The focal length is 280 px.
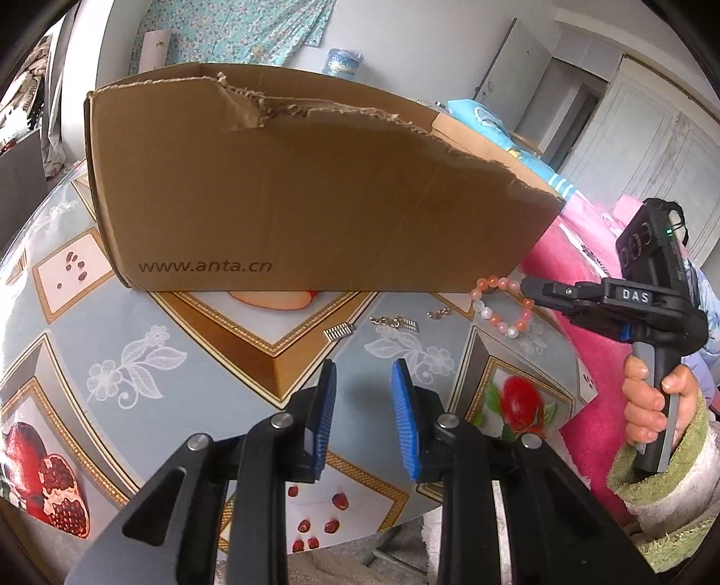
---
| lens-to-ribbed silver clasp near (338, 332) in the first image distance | 155 mm. |
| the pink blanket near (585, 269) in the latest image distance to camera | 339 mm. |
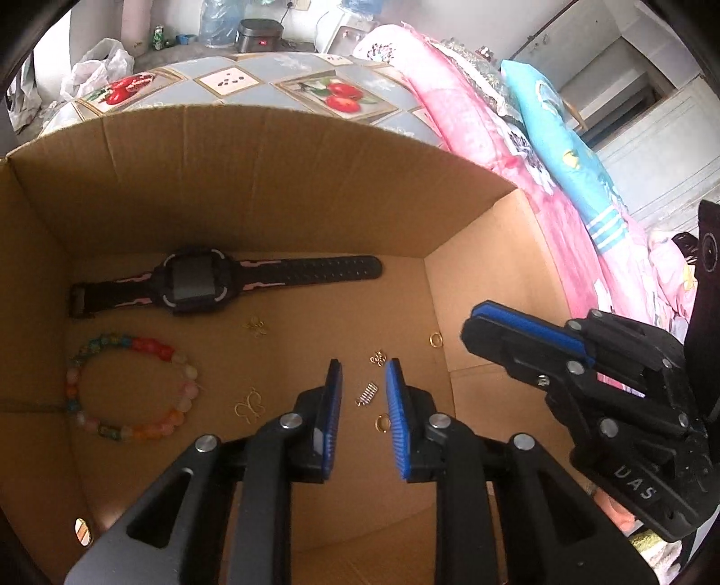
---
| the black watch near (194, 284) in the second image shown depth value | 145 mm. |
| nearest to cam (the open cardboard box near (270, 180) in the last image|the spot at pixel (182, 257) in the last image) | The open cardboard box near (270, 180) in the last image. |
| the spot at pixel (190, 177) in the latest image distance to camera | 103 mm. |
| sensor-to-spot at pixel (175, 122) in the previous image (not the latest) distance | 67 mm. |
